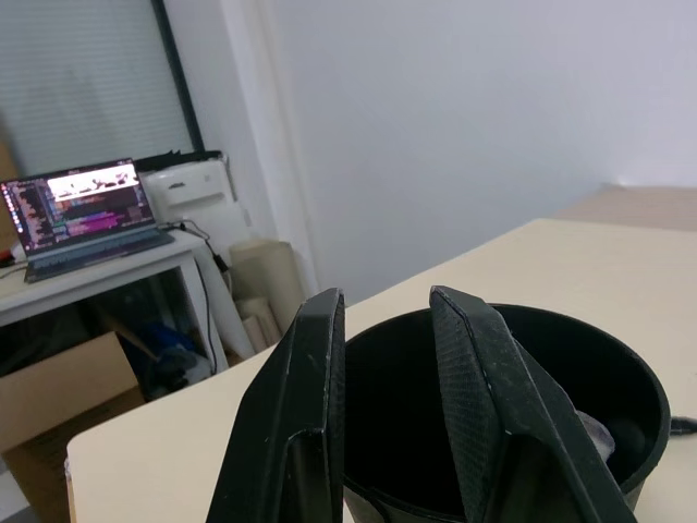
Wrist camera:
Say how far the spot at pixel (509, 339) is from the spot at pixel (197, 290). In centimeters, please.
106 cm
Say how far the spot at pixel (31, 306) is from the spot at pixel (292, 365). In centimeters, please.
103 cm
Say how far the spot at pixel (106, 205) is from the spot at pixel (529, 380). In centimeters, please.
128 cm
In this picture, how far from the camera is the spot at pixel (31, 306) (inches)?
34 in
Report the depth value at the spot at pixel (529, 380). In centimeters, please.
6 cm
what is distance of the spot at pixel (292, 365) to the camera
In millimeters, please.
69 mm
